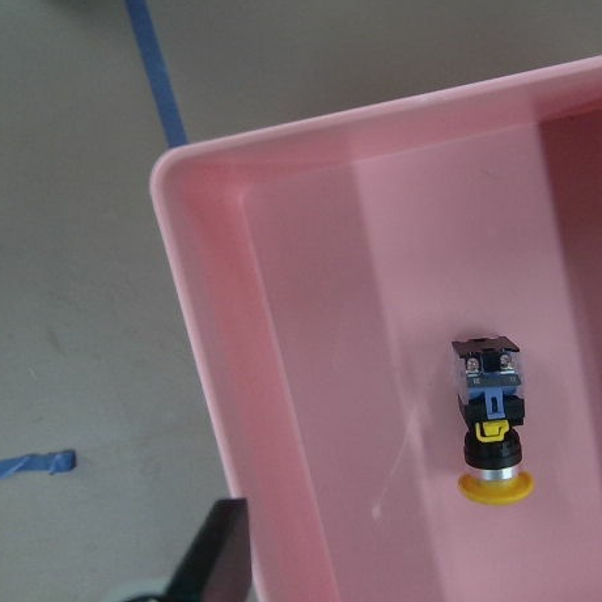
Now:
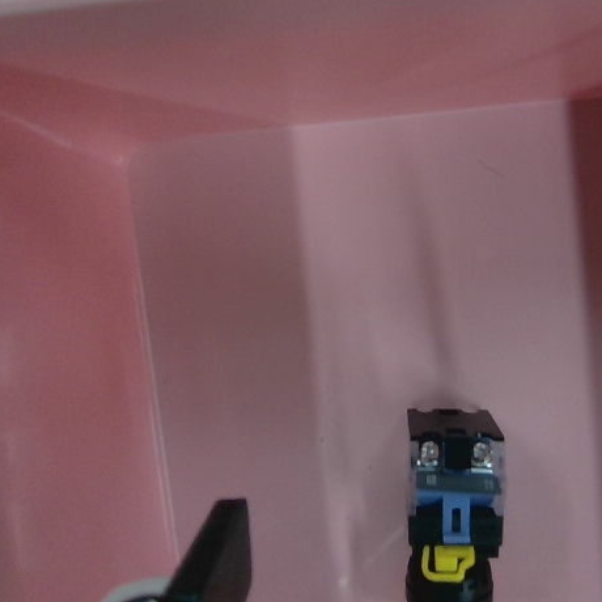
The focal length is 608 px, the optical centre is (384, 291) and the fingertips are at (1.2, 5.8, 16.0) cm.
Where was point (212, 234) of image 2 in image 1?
[305, 240]
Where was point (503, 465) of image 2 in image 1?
[520, 367]
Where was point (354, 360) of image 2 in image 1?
[411, 313]
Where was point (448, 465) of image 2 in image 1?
[485, 370]
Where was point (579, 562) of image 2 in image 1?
[575, 426]
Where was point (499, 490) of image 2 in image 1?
[519, 382]
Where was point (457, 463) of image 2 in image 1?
[491, 369]
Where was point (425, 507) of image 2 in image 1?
[474, 398]
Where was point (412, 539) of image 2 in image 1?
[467, 420]
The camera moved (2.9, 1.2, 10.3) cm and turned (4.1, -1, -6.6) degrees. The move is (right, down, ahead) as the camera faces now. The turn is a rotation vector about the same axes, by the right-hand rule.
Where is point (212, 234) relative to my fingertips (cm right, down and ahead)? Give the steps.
Match in image 1: (305, 240)
Lens distortion: small
Corrected for the turn = (305, 240) rotated by (-4.1, 1, 6.6) degrees = (320, 276)
Disparity in x = 320 − 212 = 108 px
Pixels from centre = 320 − 384 = -64 px
Depth = (focal length × move right − pixels from centre × move ahead) ÷ disparity = (608 × 2.9 − (-64) × 10.3) ÷ 108 = (1763.2 − (-659.2)) ÷ 108 = 2422.4 ÷ 108 = 22.4 cm
Right of the camera = (x − centre x) × depth ÷ focal length = (212 − 384) × 22.4 ÷ 608 = -6.3 cm
Down from the camera = (y − centre y) × depth ÷ focal length = (234 − 291) × 22.4 ÷ 608 = -2.1 cm
From the fingertips = (right, down, depth) − fingertips = (-6.3, -2.1, 22.4) − (1.2, 5.8, 16.0) = (-7.5, -7.9, 6.4) cm
If I closed now, would that point be between the fingertips? no
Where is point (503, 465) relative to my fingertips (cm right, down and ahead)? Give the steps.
Match in image 1: (520, 367)
Lens distortion: small
Corrected for the turn = (520, 367) rotated by (-4.1, 1, 6.6) degrees = (521, 428)
Disparity in y = 428 − 465 = -37 px
Pixels from centre = 428 − 291 = 137 px
Depth = (focal length × move down − pixels from centre × move ahead) ÷ disparity = (608 × 1.2 − 137 × 10.3) ÷ (-37) = (729.6 − 1411.1) ÷ (-37) = -681.5 ÷ (-37) = 18.4 cm
Right of the camera = (x − centre x) × depth ÷ focal length = (503 − 384) × 18.4 ÷ 608 = 3.6 cm
Down from the camera = (y − centre y) × depth ÷ focal length = (465 − 291) × 18.4 ÷ 608 = 5.3 cm
From the fingertips = (right, down, depth) − fingertips = (3.6, 5.3, 18.4) − (1.2, 5.8, 16.0) = (2.4, -0.5, 2.4) cm
If I closed now, would that point be between the fingertips? no
